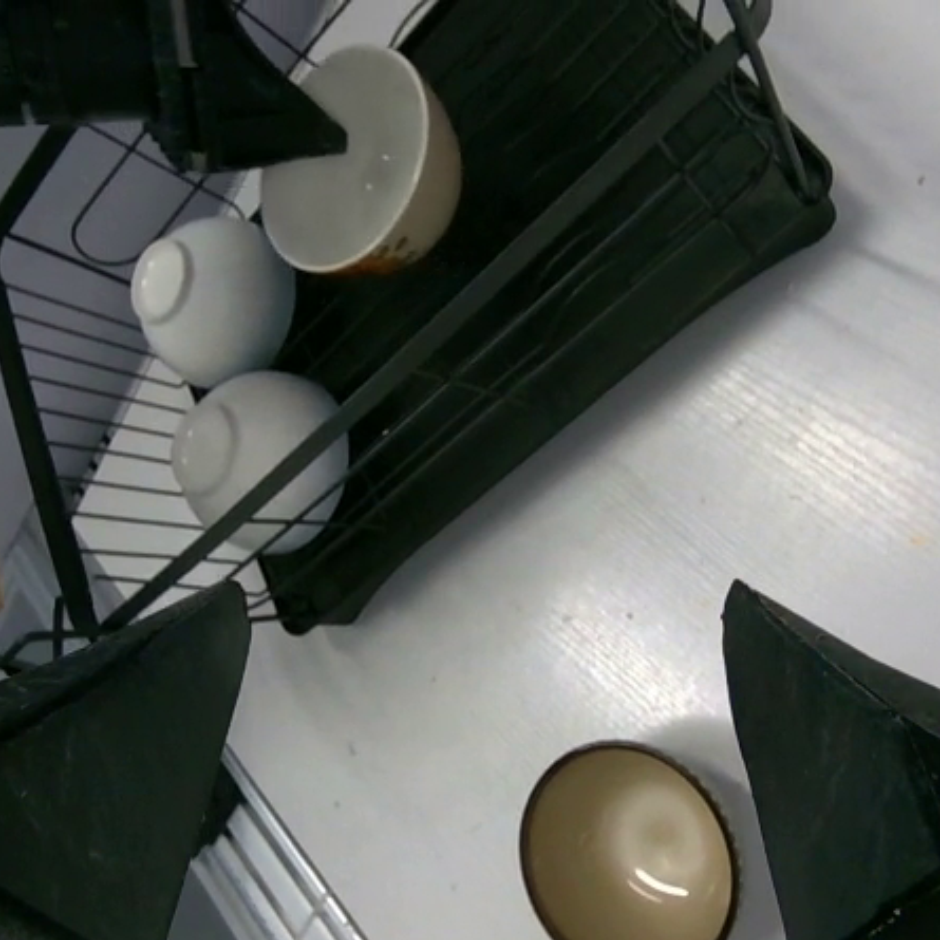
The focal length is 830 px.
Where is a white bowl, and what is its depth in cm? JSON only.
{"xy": [214, 294], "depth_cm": 52.4}
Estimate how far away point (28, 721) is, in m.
0.09
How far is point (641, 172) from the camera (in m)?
0.47
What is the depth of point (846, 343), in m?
0.42
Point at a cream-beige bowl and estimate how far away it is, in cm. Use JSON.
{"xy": [628, 854], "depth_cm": 43.8}
